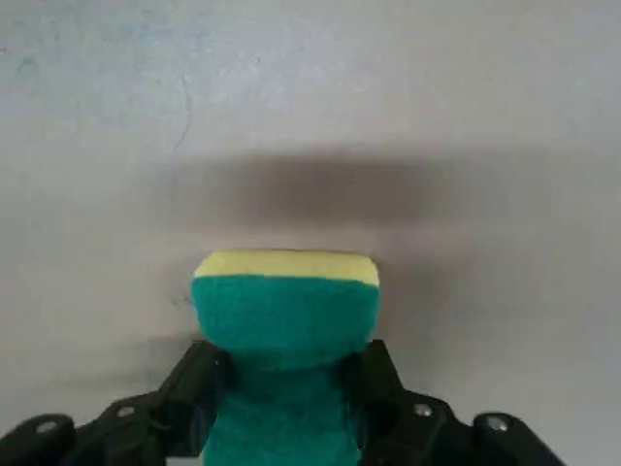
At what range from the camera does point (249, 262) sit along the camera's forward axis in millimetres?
140

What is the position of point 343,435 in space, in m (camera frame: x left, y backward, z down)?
(-0.011, -0.140, 0.074)

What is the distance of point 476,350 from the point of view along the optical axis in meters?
0.163

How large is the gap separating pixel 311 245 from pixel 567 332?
11.7cm

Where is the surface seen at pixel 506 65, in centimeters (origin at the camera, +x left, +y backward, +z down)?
(-7.0, -13.5, -6.2)

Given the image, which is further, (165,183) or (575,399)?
(575,399)

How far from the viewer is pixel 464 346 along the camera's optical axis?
0.163 meters

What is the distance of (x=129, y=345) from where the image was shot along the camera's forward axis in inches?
6.44

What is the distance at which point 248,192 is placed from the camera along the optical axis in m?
0.147

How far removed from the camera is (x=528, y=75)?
0.136m

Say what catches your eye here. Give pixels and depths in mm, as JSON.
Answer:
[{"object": "sponge", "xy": [283, 321], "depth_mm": 130}]

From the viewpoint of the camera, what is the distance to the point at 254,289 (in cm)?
13.0

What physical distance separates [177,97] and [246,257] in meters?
0.065

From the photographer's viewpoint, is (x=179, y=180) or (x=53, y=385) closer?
(x=179, y=180)

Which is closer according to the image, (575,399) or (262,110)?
(262,110)

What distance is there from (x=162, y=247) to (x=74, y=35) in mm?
83

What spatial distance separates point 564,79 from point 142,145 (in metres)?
0.160

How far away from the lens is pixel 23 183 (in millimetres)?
147
